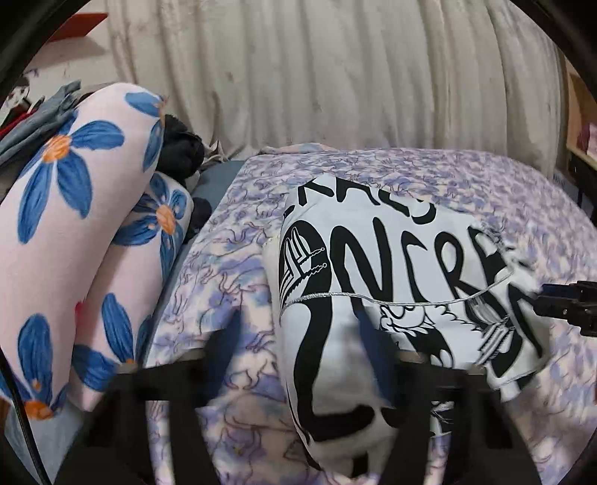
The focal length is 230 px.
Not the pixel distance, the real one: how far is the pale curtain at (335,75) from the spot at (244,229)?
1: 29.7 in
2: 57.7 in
1
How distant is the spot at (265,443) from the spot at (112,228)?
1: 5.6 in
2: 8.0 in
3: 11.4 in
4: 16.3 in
4
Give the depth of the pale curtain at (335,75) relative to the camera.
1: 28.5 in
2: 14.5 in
1
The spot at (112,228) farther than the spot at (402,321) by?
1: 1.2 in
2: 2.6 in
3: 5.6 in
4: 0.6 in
3
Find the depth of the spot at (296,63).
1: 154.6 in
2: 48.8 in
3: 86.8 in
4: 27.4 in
4
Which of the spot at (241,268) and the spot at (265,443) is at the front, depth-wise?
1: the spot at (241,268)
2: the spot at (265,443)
2
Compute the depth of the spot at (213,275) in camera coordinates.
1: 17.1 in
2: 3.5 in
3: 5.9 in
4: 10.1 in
1
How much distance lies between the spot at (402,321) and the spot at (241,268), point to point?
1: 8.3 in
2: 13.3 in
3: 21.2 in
2
